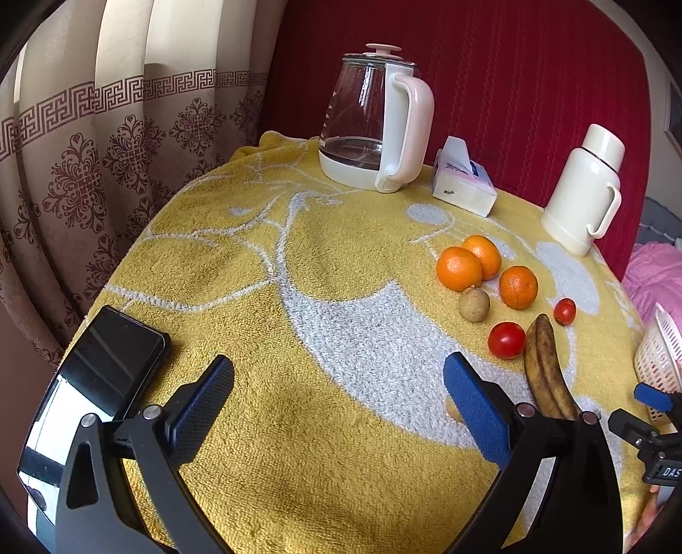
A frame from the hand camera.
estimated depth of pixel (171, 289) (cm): 17.1
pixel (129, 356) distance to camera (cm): 11.5
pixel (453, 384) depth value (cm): 9.9
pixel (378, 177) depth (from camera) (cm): 31.9
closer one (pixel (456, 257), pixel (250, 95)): pixel (456, 257)
